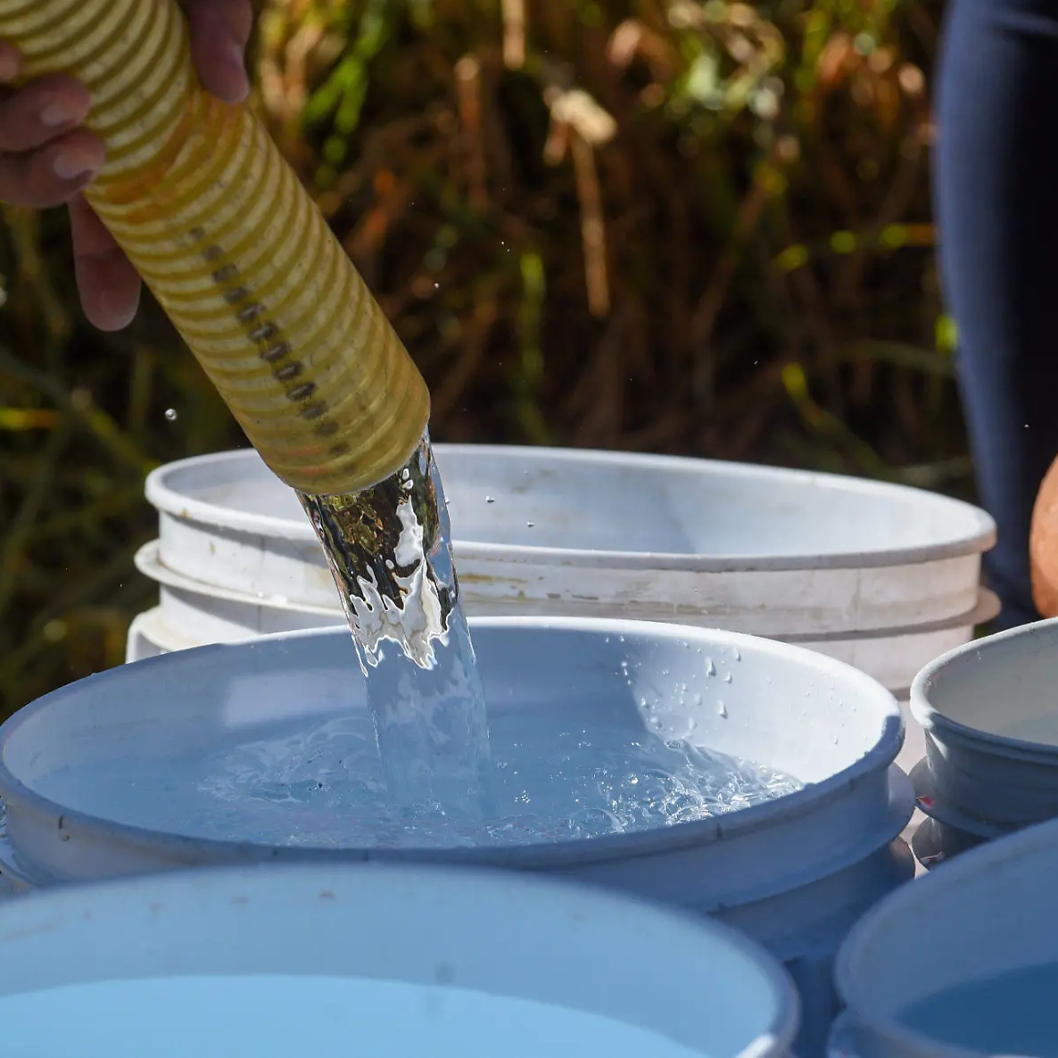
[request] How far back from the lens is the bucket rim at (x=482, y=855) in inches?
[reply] about 31 inches
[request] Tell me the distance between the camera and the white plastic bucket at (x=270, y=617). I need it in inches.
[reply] about 45 inches
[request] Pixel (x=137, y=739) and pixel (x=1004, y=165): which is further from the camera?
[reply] pixel (x=1004, y=165)
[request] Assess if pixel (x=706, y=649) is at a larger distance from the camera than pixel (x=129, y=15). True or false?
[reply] true
